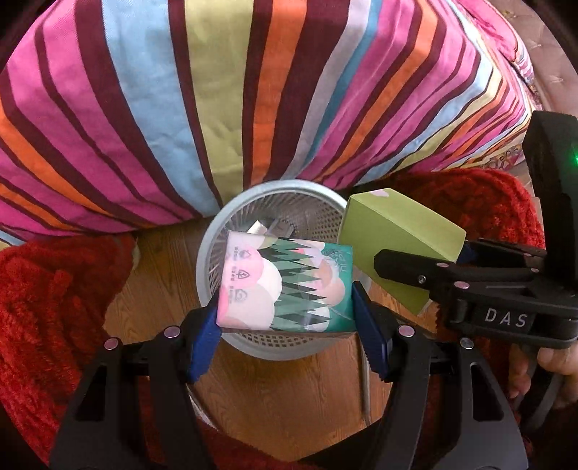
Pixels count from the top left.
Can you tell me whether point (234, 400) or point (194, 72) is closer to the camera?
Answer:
In the depth comparison of point (234, 400) and point (194, 72), the closer one is point (194, 72).
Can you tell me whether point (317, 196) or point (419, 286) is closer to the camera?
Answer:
In the depth comparison of point (317, 196) and point (419, 286), the closer one is point (419, 286).
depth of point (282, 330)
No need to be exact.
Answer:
Point (282, 330) sits 9 cm from the camera.
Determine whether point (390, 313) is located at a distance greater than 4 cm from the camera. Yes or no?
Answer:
Yes
